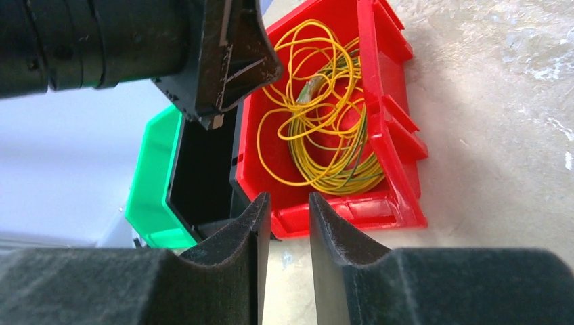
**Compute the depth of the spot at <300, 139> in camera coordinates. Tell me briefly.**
Around 26.6 cm.

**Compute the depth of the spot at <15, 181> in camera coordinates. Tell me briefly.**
Around 51.7 cm.

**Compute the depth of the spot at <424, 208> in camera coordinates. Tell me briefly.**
Around 20.2 cm.

